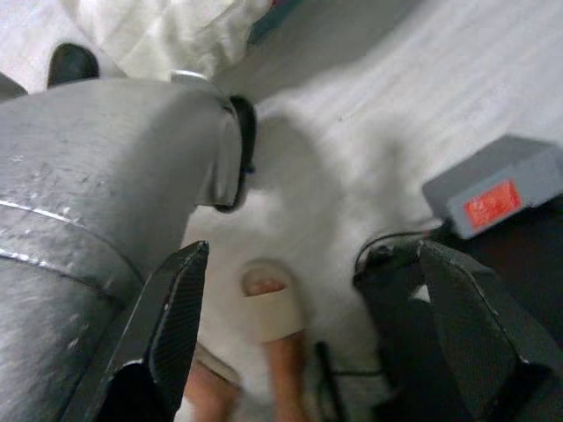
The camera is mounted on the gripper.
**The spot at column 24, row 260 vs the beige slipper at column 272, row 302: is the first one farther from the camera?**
No.

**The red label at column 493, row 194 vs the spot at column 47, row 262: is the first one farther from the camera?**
Yes.

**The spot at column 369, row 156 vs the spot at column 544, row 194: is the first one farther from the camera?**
Yes.

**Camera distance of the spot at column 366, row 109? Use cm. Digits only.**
58.7

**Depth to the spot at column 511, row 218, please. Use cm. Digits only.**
51.3

